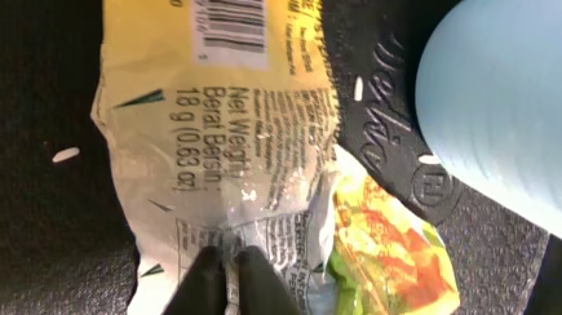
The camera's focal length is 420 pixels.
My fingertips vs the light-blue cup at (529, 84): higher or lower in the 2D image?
lower
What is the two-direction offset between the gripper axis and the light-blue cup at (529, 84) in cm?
5.5 to the right, 4.5 up
